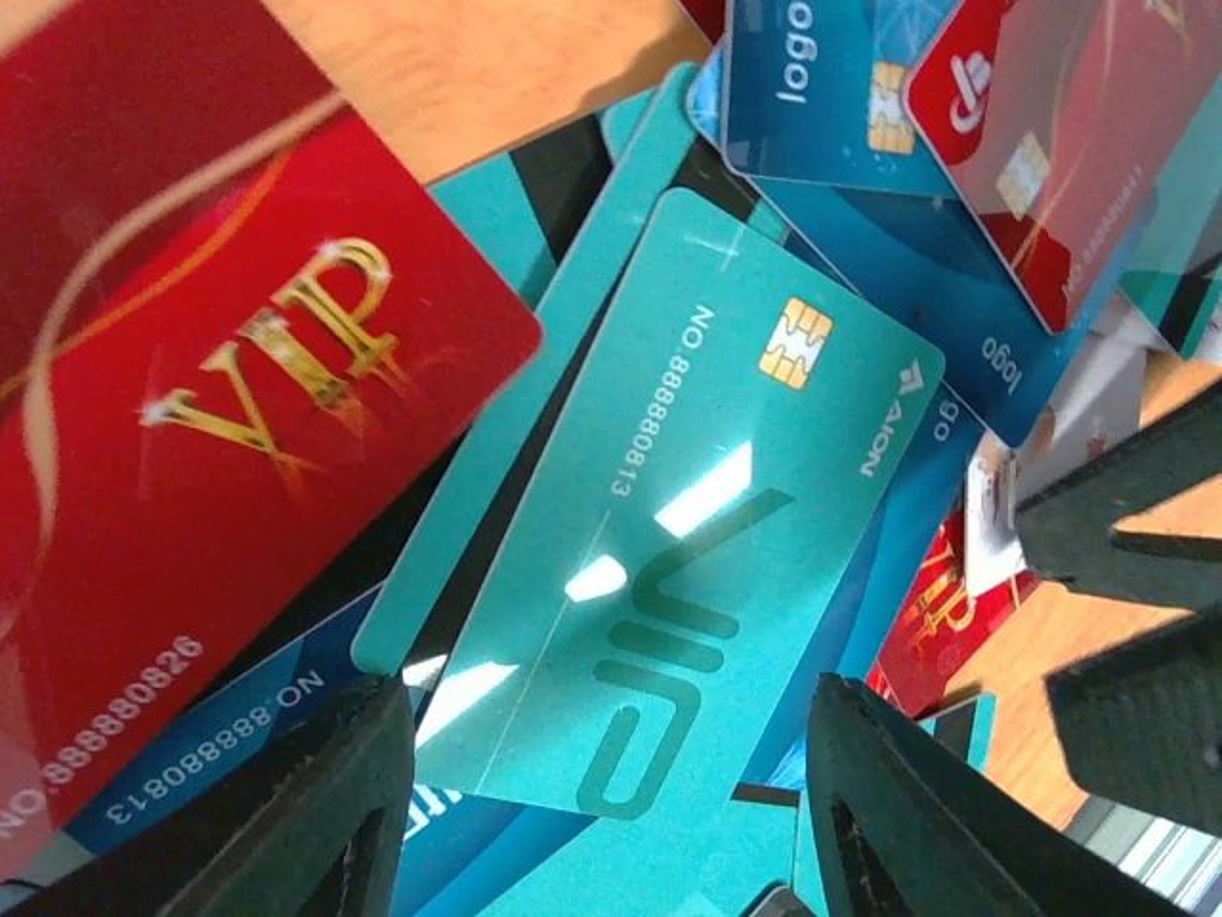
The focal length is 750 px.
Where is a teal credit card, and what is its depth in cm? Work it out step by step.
Pixel: (739, 419)
Endpoints: (551, 807), (811, 268)
Span in pixels = √((811 - 551)² + (807 - 268)²) = 598 px
True span ≈ 8.6 cm
Depth = focal length · true span / span in pixels = 750 · 8.6 / 598 = 10.8 cm
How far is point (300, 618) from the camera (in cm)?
8.7
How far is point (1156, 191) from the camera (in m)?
0.132
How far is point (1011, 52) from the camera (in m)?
0.106
